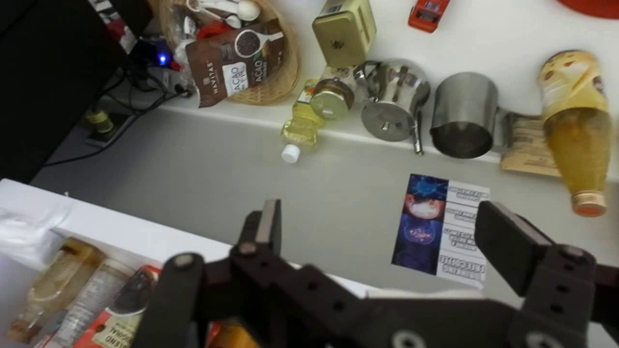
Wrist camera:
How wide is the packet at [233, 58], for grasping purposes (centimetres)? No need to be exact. I'd put it at 11 cm.
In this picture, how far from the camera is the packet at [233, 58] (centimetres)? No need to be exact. That's 64 cm.
